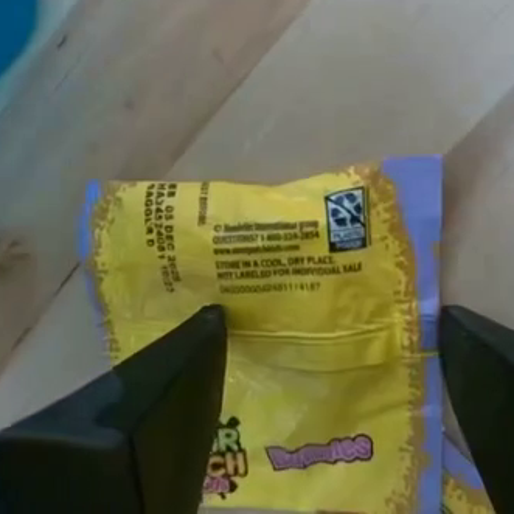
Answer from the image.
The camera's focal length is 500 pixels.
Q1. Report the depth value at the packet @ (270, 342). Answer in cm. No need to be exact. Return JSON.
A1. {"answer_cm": 12}

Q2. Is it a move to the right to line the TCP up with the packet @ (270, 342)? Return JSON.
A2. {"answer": false}

